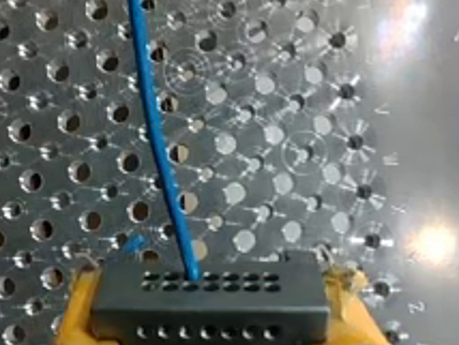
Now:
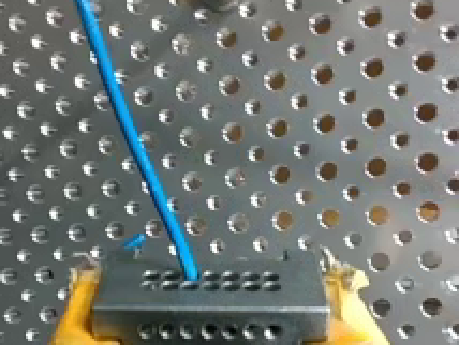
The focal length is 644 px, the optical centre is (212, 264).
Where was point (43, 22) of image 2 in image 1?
out of view
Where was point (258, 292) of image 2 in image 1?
moved
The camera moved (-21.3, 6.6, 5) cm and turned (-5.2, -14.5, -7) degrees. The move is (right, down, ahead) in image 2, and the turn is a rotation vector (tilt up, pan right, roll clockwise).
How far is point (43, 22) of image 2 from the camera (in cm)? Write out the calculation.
Same point in image 1: out of view, so can't triangulate
Depth by eye ≈ 31.7 cm
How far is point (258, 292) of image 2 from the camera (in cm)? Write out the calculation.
Same point in image 1: it moved, so can't triangulate
Depth by eye ≈ 12.0 cm
